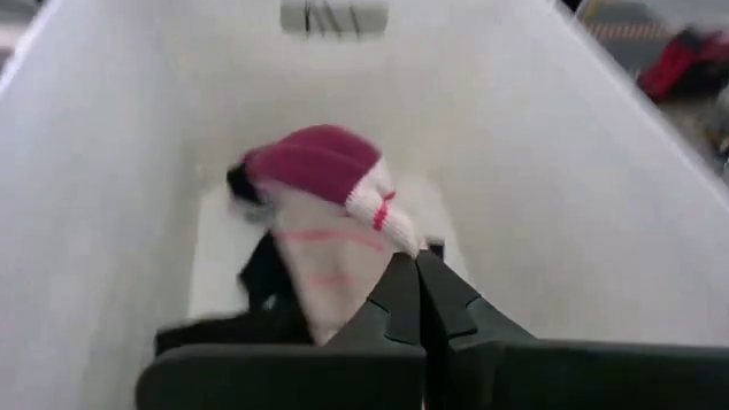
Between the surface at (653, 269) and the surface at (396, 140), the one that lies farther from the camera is the surface at (396, 140).
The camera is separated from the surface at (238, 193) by 347 mm.
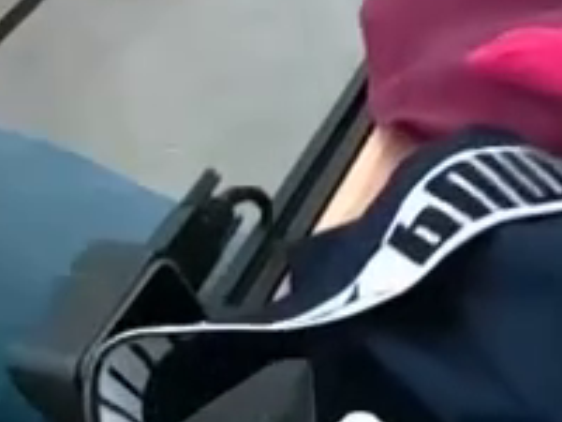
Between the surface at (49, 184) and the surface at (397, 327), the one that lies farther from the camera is the surface at (49, 184).
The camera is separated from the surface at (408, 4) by 360 mm.
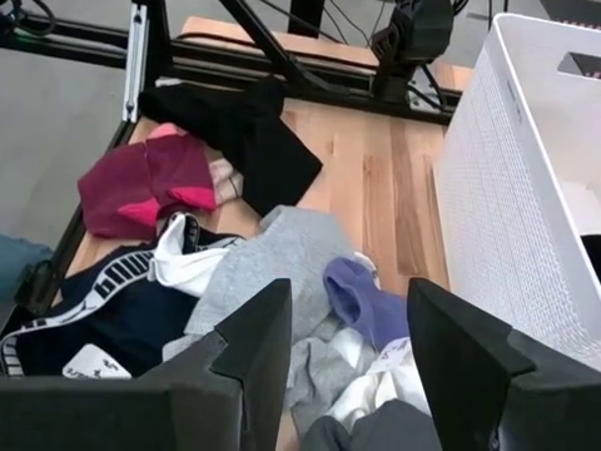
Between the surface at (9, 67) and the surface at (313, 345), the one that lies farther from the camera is the surface at (9, 67).
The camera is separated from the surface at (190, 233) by 439 mm.
